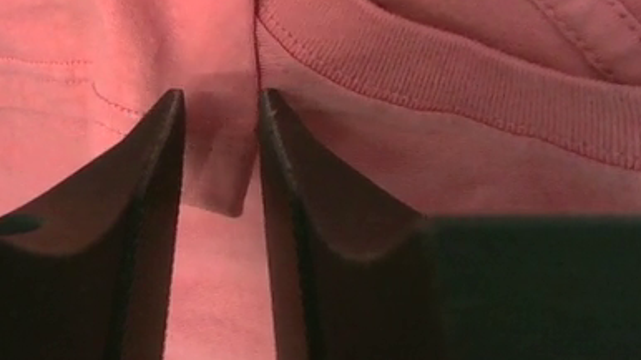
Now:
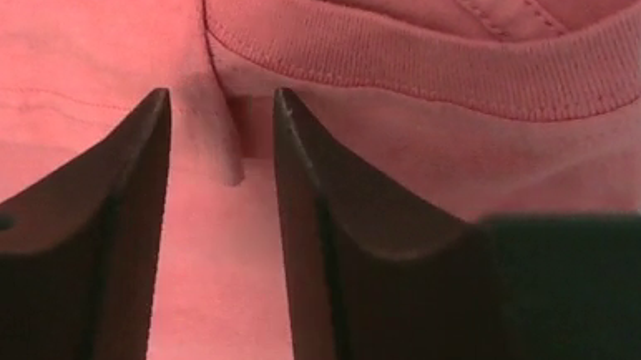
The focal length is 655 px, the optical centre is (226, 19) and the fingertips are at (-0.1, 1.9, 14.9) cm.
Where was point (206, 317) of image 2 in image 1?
[243, 328]
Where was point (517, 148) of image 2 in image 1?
[615, 197]
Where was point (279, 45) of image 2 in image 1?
[353, 60]
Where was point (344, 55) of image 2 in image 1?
[425, 78]
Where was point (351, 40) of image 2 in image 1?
[434, 63]
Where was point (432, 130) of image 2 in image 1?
[516, 166]
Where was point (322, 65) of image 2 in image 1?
[399, 86]
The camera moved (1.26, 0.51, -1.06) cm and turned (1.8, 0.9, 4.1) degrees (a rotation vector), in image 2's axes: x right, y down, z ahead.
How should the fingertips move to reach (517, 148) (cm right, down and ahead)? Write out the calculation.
In image 1: (615, 197)
Lens distortion: small
Without the rotation = (615, 197) rotated by (-1.8, -0.9, -4.1) degrees = (617, 189)
Shift in x = 617 − 517 = 100 px
Pixels from centre = 617 − 226 = 391 px
Depth = (focal length × move right − pixels from centre × move ahead) / shift = (655 × 1.26 − 391 × (-1.06)) / 100 = (825.3 − (-414.46)) / 100 = 1239.76 / 100 = 12.4 cm
Right of the camera = (x − centre x) × depth / focal length = (517 − 226) × 12.4 / 655 = 5.5 cm
Down from the camera = (y − centre y) × depth / focal length = (148 − 19) × 12.4 / 655 = 2.4 cm
Offset = (right, down, depth) − fingertips = (5.5, 2.4, 12.4) − (-0.1, 1.9, 14.9) = (5.6, 0.5, -2.5) cm
Between the fingers? no
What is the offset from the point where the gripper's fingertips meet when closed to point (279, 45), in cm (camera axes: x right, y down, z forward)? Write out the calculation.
In image 1: (353, 60)
Lens distortion: small
Without the rotation = (353, 60) rotated by (-1.8, -0.9, -4.1) degrees = (346, 72)
Shift in x = 346 − 279 = 67 px
Pixels from centre = 346 − 226 = 120 px
Depth = (focal length × move right − pixels from centre × move ahead) / shift = (655 × 1.26 − 120 × (-1.06)) / 67 = (825.3 − (-127.2)) / 67 = 952.5 / 67 = 14.2 cm
Right of the camera = (x − centre x) × depth / focal length = (279 − 226) × 14.2 / 655 = 1.1 cm
Down from the camera = (y − centre y) × depth / focal length = (45 − 19) × 14.2 / 655 = 0.6 cm
Offset = (right, down, depth) − fingertips = (1.1, 0.6, 14.2) − (-0.1, 1.9, 14.9) = (1.2, -1.3, -0.7) cm
Between the fingers? maybe
